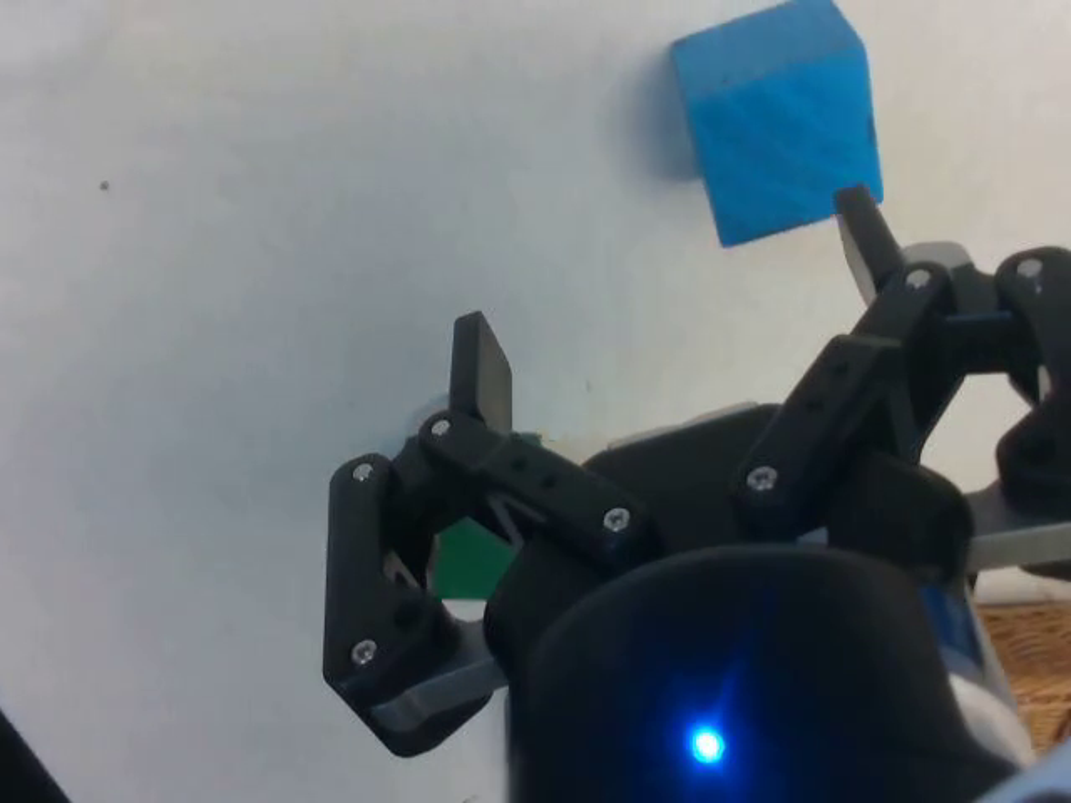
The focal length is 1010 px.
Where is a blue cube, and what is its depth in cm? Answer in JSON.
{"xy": [775, 119], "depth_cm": 28.4}
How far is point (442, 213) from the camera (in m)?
0.360
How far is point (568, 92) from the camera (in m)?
0.332
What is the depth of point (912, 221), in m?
0.362
